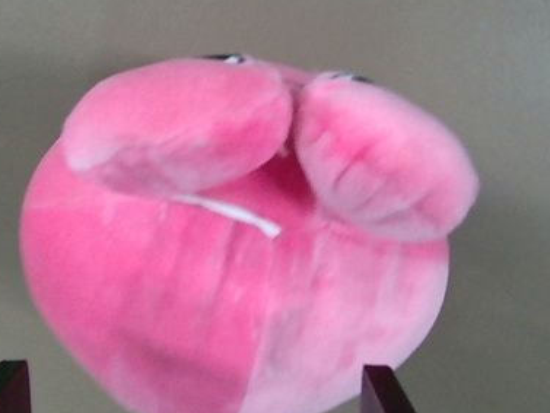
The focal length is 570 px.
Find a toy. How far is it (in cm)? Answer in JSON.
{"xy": [239, 218], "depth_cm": 17.2}
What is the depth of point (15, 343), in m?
0.342
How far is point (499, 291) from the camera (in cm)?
32.4
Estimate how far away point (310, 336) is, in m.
0.185
